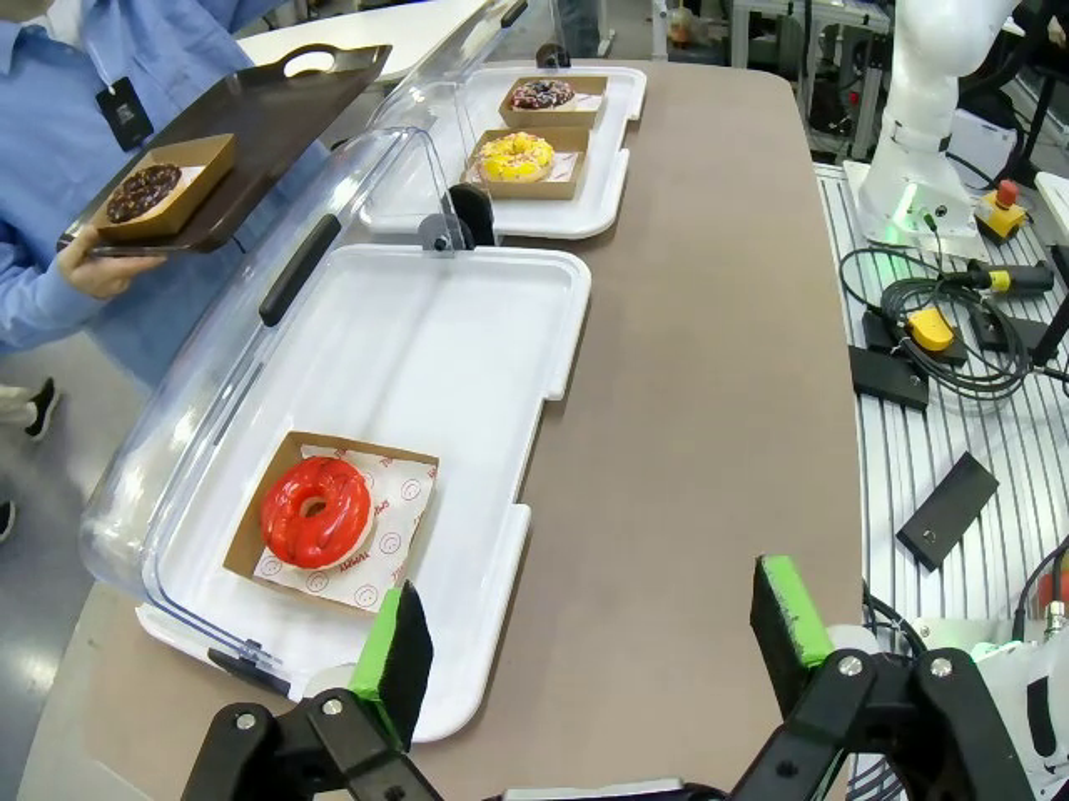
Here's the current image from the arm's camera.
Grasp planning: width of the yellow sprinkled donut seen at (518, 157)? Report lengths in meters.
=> About 0.090 meters.
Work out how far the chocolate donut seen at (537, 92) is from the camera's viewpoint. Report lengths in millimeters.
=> About 793 millimeters.
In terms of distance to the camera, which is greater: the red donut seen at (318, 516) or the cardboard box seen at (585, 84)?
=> The cardboard box.
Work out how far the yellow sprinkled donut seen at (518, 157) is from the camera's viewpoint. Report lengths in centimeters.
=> About 69.7 centimeters.
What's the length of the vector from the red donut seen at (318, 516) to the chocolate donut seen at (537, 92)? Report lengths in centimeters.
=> About 66.9 centimeters.
